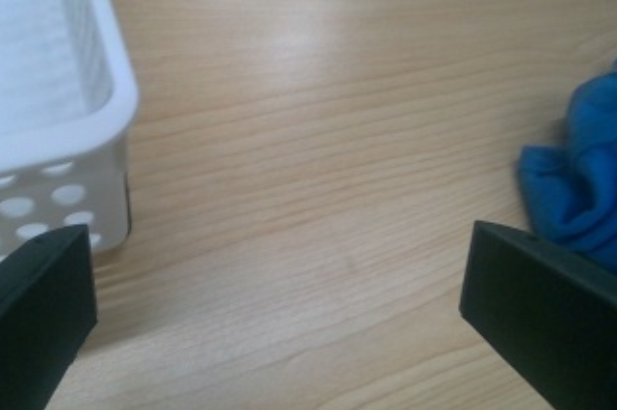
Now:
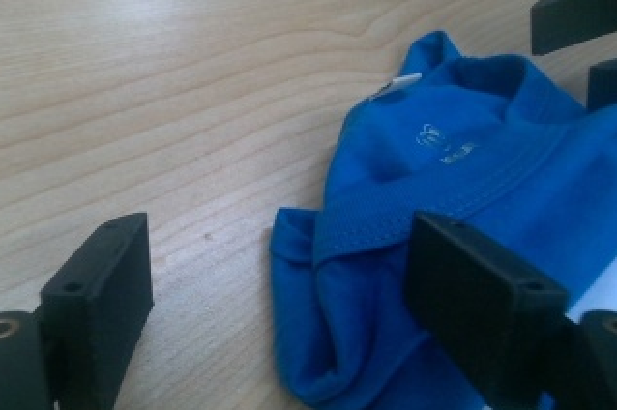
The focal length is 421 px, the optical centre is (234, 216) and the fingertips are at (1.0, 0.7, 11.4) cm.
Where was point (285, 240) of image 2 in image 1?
[533, 161]
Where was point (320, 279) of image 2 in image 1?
[580, 162]
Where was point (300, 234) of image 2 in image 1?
[546, 158]
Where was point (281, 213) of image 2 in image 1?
[526, 149]
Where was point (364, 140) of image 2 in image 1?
[601, 94]
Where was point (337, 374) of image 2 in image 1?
[594, 210]
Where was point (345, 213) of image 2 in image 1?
[597, 125]
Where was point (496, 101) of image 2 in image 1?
out of view
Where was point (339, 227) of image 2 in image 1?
[594, 130]
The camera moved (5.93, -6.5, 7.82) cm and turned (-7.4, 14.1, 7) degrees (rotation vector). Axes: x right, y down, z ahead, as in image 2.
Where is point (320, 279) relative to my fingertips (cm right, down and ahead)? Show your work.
Same point in image 1: (580, 162)
Lens distortion: small
Without the rotation = (580, 162) rotated by (7.4, -14.1, -7) degrees = (429, 86)
Disparity in y = 86 - 279 = -193 px
Pixels from centre = 86 - 216 = -130 px
Depth = (focal length × move down - pixels from centre × move ahead) / disparity = (421 × (-6.5) - (-130) × 7.82) / (-193) = (-2736.5 - (-1016.6)) / (-193) = -1719.9 / (-193) = 8.9 cm
Right of the camera = (x - centre x) × depth / focal length = (320 - 234) × 8.9 / 421 = 1.8 cm
Down from the camera = (y - centre y) × depth / focal length = (279 - 216) × 8.9 / 421 = 1.3 cm
Offset = (right, down, depth) - fingertips = (1.8, 1.3, 8.9) - (1.0, 0.7, 11.4) = (0.8, 0.6, -2.5) cm
Between the fingers? maybe
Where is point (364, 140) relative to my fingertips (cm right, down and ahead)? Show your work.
Same point in image 1: (601, 94)
Lens distortion: small
Without the rotation = (601, 94) rotated by (7.4, -14.1, -7) degrees = (443, 23)
Disparity in y = 23 - 140 = -117 px
Pixels from centre = 23 - 216 = -193 px
Depth = (focal length × move down - pixels from centre × move ahead) / disparity = (421 × (-6.5) - (-193) × 7.82) / (-117) = (-2736.5 - (-1509.26)) / (-117) = -1227.24 / (-117) = 10.5 cm
Right of the camera = (x - centre x) × depth / focal length = (364 - 234) × 10.5 / 421 = 3.2 cm
Down from the camera = (y - centre y) × depth / focal length = (140 - 216) × 10.5 / 421 = -1.9 cm
Offset = (right, down, depth) - fingertips = (3.2, -1.9, 10.5) - (1.0, 0.7, 11.4) = (2.2, -2.6, -0.9) cm
Between the fingers? no
